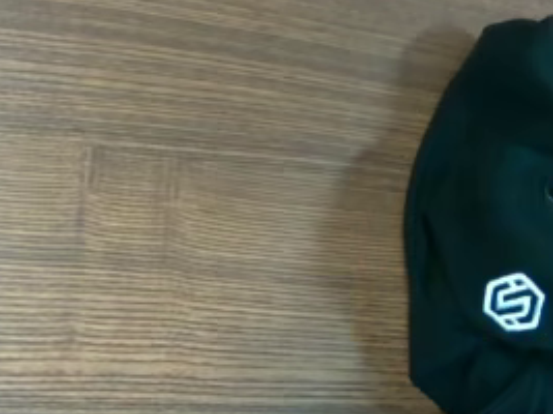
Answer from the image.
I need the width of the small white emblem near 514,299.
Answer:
approximately 23 mm
